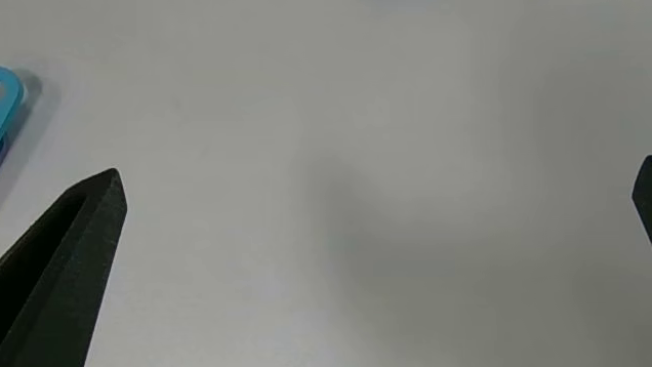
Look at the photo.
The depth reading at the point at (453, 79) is 25 centimetres.
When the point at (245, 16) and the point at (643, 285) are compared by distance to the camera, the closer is the point at (643, 285).
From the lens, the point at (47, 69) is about 27 centimetres away.
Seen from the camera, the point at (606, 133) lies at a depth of 24 centimetres.
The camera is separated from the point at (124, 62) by 26 centimetres.
